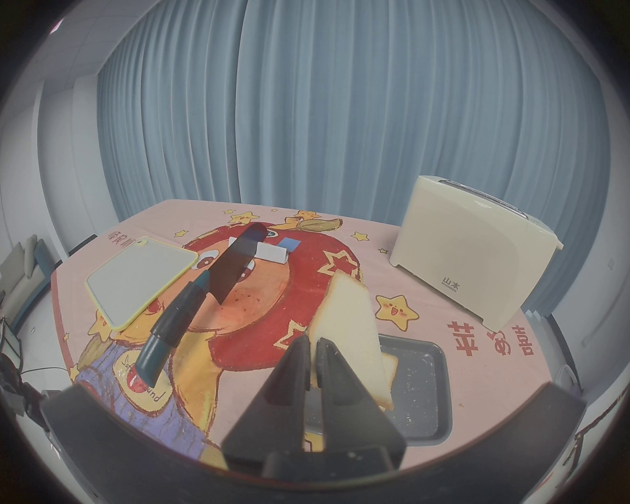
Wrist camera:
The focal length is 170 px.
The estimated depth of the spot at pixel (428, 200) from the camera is 20.7 cm.
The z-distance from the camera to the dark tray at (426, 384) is 12.5 cm.
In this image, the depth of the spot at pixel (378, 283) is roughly 25.3 cm.
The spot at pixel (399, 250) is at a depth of 27.3 cm.
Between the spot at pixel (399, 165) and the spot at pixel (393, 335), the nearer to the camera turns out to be the spot at pixel (393, 335).
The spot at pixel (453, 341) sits 16.4 cm from the camera.
